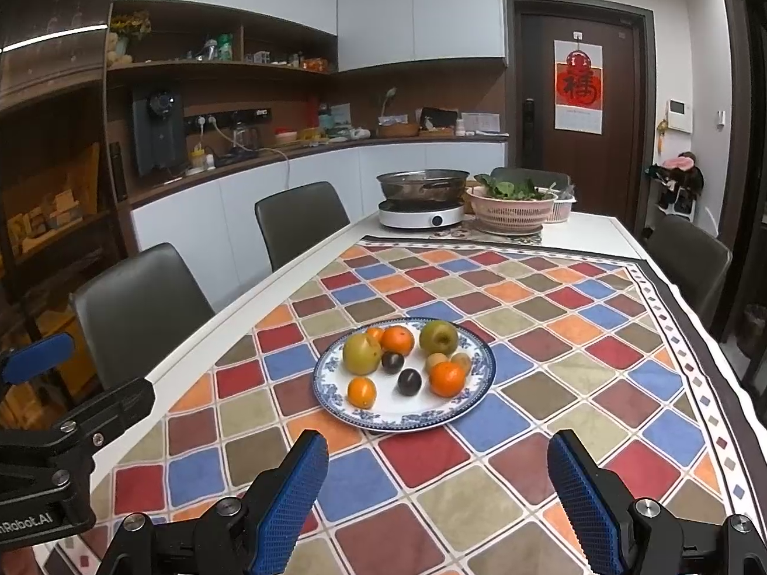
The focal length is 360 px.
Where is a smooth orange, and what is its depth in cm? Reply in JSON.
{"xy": [447, 377], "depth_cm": 38.3}
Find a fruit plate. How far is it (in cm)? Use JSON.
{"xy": [395, 411], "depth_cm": 37.6}
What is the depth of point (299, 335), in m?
0.518
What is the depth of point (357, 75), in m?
1.850
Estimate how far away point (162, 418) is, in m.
0.356
